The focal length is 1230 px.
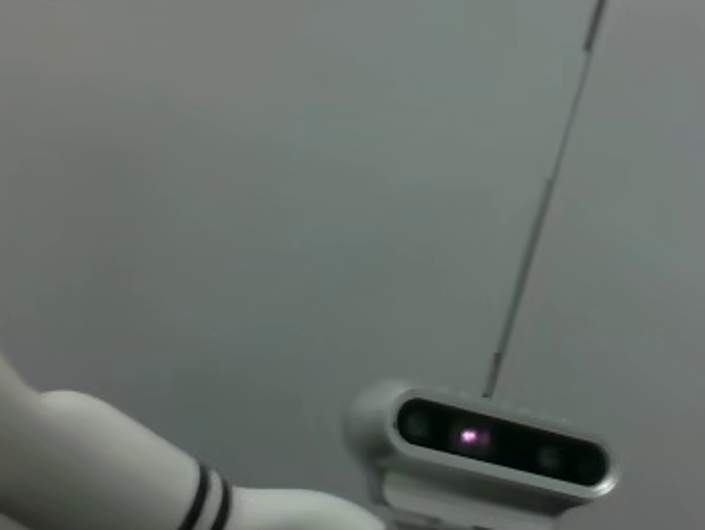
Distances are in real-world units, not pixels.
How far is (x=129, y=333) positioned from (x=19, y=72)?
0.528 ft

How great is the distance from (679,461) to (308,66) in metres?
0.330

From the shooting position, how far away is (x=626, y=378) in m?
0.745

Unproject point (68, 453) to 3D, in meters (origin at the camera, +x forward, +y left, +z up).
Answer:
(0.487, 0.110, -0.073)

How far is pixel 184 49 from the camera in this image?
725 millimetres

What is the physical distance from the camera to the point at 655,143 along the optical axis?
0.725m

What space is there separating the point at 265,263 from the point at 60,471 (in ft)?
0.897

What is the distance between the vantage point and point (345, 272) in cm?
73.9

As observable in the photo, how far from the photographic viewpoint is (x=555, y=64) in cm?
72.0

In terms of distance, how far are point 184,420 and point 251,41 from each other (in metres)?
0.229

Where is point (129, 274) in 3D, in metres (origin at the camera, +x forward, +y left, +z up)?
(0.743, 0.131, -0.006)

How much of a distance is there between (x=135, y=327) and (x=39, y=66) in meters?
0.158

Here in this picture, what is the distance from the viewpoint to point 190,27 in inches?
28.47

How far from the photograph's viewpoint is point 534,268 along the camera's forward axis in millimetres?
736

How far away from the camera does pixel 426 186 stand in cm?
73.1

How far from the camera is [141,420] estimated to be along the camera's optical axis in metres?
0.754

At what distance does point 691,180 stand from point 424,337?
0.185 m

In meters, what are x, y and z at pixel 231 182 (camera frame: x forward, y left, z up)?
(0.734, 0.071, 0.048)
